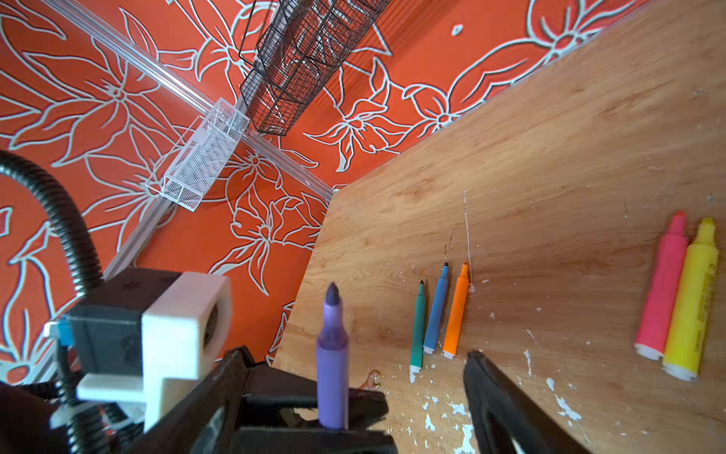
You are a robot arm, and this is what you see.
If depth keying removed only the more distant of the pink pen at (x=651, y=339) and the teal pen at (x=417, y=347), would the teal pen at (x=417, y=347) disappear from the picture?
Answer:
yes
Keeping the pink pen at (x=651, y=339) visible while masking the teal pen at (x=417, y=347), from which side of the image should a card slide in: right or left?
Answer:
left
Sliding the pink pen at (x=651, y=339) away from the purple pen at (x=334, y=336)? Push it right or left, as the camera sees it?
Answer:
right
